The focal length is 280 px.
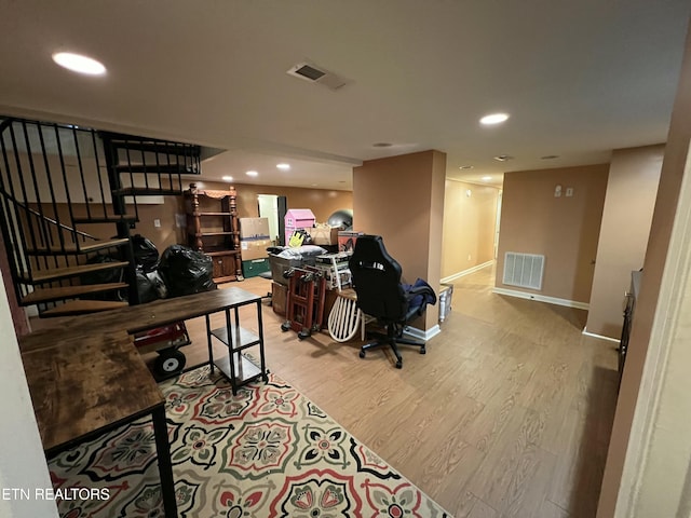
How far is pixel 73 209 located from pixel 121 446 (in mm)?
4071

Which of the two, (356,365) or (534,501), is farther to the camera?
(356,365)

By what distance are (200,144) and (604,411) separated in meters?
3.95

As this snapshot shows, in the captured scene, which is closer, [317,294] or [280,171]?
[317,294]

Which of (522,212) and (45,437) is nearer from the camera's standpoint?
(45,437)

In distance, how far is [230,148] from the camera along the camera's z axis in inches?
104

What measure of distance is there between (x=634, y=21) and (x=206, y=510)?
278 centimetres

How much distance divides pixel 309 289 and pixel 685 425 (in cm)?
314

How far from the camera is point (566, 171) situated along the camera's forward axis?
4.19m

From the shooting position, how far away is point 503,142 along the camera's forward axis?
2646 mm

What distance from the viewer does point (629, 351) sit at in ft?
2.71

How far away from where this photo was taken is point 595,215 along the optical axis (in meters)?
4.01

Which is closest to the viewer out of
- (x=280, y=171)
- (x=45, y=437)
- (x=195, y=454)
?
(x=45, y=437)

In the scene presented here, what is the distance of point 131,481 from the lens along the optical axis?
1585 millimetres

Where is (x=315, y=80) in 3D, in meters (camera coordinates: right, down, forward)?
(-0.15, -0.90, 1.40)

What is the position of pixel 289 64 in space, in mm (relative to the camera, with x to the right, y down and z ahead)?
(-250, -878, 1250)

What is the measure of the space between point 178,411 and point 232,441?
0.59 m

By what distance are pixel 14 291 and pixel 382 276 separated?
3.07m

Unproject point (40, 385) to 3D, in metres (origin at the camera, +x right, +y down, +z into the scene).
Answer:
(-1.31, 0.55, 1.19)

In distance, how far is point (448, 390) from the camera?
2.38 metres

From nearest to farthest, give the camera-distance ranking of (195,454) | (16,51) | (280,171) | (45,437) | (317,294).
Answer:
(45,437), (16,51), (195,454), (317,294), (280,171)

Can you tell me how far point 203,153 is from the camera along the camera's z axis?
11.0 feet

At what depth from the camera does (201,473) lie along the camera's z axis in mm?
1639
